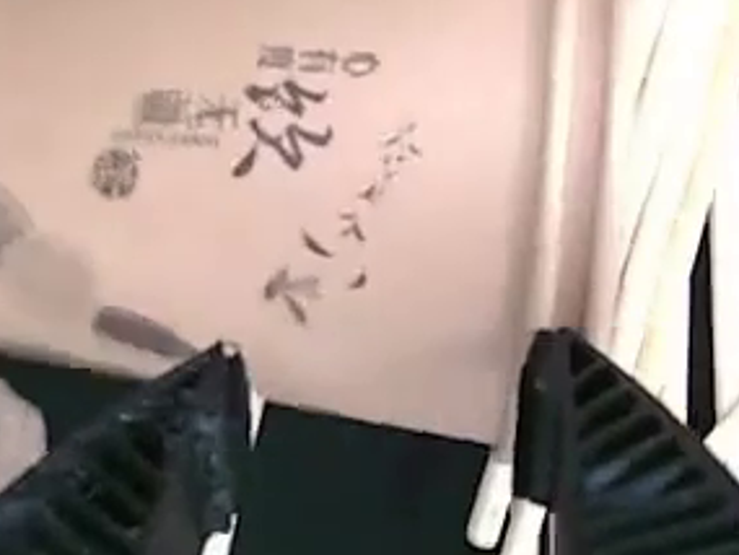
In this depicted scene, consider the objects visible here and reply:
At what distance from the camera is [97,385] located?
206 millimetres

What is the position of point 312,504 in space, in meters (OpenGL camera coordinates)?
(-0.011, -0.042, -0.222)

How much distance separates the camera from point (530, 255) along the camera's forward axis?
14.6cm

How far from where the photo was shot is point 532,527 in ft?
0.74

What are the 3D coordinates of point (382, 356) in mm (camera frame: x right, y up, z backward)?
(2, -10, -157)

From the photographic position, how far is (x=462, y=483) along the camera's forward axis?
0.22 metres

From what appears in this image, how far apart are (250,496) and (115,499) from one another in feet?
0.37

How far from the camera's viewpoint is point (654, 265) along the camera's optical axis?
0.20m

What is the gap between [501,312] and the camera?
0.15 meters

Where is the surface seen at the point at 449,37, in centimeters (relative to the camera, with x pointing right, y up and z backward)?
(1.0, 2.8, -13.9)

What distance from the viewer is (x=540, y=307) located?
15.0 cm

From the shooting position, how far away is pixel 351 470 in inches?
8.65

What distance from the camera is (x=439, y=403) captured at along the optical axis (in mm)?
161
